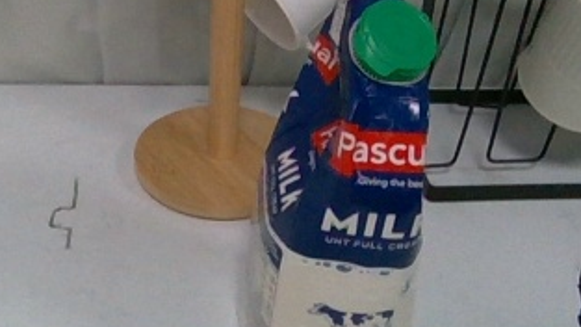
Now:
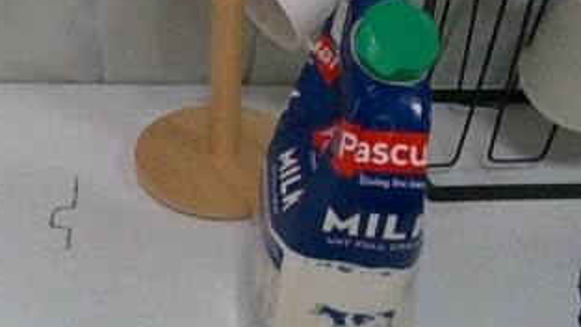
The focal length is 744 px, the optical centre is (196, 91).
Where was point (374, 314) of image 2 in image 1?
[372, 314]
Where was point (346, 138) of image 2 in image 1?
[344, 138]
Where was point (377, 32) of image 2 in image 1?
[375, 33]
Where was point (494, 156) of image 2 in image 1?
[493, 157]
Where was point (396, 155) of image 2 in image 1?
[394, 154]
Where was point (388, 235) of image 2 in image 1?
[387, 234]
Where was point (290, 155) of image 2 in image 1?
[289, 155]
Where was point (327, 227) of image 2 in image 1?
[326, 227]
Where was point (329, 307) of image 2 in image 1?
[328, 306]
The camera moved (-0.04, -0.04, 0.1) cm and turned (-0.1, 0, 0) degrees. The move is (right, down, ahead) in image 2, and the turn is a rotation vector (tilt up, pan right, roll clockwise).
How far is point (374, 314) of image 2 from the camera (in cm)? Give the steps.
Same point in image 1: (372, 314)
Lens distortion: small
Without the rotation = (372, 314) rotated by (0.1, 0, 0) degrees = (372, 313)
Parallax in x = 372 - 374 = -2 px, too small to triangulate
Depth by eye ≈ 32.9 cm
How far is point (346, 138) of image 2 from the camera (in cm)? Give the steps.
Same point in image 1: (344, 138)
Lens distortion: small
Without the rotation = (344, 138) rotated by (0.1, 0, 0) degrees = (344, 137)
Parallax in x = 344 - 346 = -2 px, too small to triangulate
Depth by eye ≈ 28.0 cm
